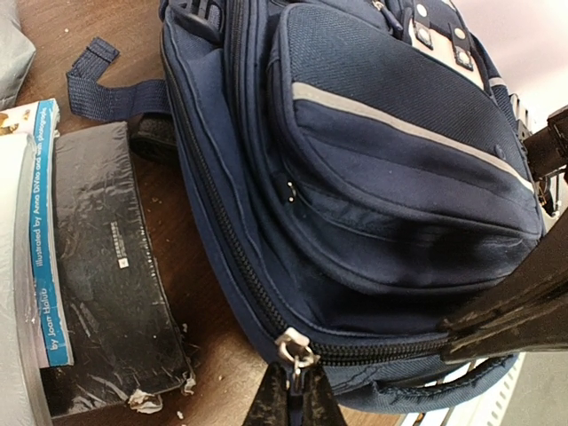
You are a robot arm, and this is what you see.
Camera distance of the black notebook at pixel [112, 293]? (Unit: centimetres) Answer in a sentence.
I'd say 12.3 cm.
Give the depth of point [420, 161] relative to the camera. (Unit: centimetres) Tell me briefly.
Estimated at 13.1 cm.
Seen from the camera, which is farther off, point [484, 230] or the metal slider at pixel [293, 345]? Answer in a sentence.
Point [484, 230] sits farther back.
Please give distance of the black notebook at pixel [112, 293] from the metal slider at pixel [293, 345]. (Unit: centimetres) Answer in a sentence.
I'd say 9.7 cm.
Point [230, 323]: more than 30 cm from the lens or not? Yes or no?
no
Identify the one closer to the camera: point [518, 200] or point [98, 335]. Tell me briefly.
Should be point [98, 335].
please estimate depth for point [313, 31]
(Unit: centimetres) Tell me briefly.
12.8 cm or so.
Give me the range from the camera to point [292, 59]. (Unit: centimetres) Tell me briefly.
Roughly 11.9 cm.
